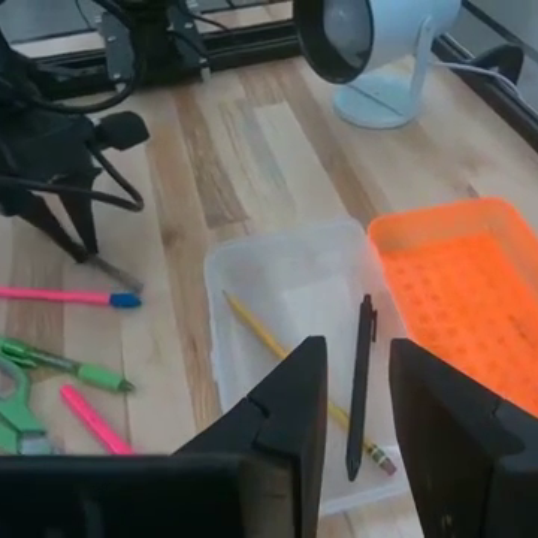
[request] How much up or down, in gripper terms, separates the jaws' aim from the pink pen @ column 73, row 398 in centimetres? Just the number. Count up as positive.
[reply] -14.7
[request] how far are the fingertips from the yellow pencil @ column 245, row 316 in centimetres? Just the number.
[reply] 27.9
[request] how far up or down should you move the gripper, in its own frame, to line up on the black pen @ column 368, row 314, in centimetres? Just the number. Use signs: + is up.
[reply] -10.3
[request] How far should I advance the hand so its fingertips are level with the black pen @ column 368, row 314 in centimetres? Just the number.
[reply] 24.1
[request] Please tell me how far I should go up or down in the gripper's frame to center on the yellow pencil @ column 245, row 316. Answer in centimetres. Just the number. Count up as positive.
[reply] -10.9
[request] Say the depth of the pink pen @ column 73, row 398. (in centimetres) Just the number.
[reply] 34.2
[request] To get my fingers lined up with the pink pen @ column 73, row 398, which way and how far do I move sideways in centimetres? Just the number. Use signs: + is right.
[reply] -17.9
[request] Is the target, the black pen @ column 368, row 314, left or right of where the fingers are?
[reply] right
